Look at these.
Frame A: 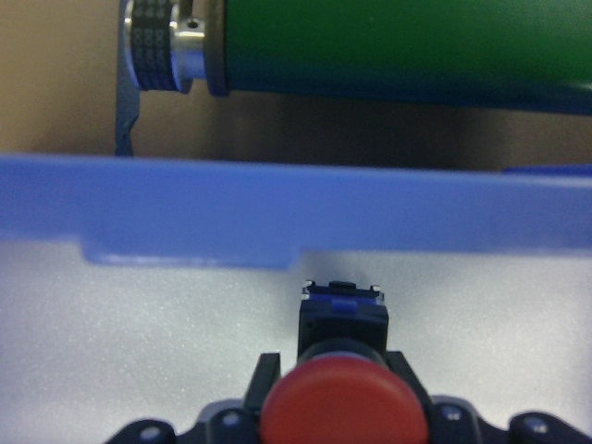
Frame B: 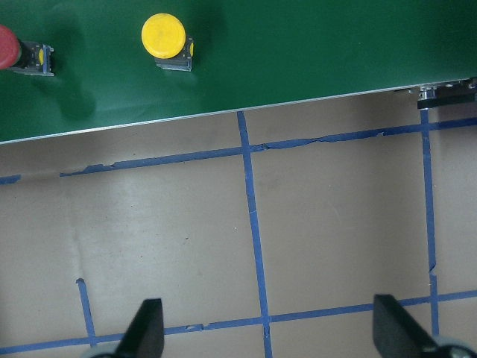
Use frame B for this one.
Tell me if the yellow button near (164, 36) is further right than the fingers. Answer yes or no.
no

